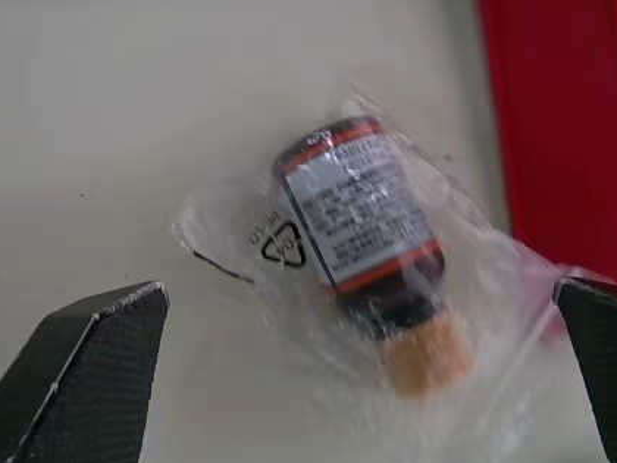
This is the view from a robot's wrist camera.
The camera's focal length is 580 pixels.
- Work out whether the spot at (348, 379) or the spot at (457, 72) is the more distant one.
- the spot at (457, 72)
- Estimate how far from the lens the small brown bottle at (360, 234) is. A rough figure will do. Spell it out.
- thirteen centimetres
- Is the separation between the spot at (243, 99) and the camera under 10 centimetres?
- no
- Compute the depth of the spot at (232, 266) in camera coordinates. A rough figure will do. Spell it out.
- fourteen centimetres
